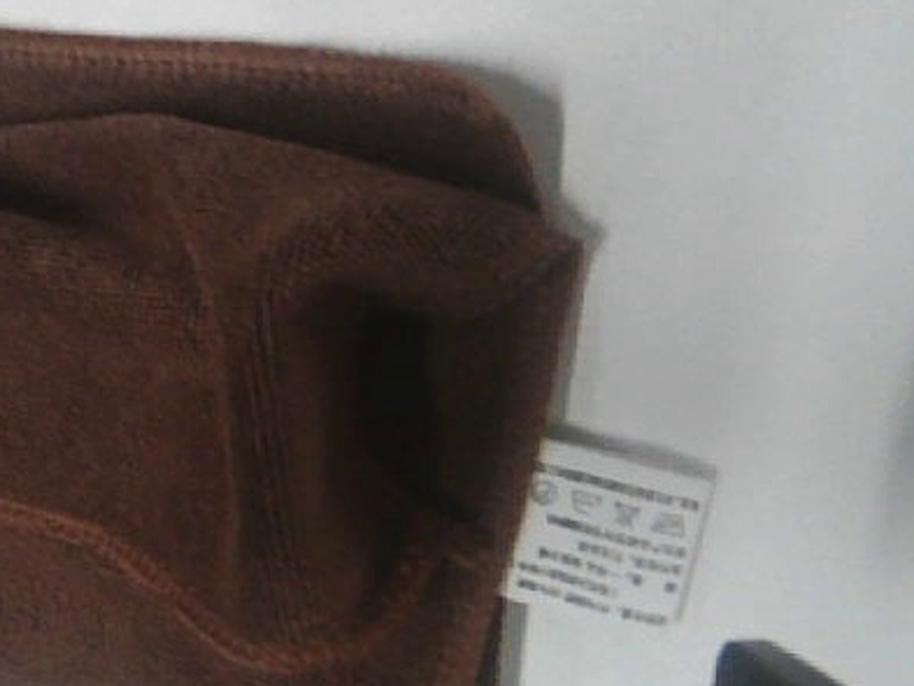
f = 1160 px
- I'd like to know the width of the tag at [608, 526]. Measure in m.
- 0.025 m
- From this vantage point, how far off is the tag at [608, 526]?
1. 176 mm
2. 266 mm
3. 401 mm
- 1.
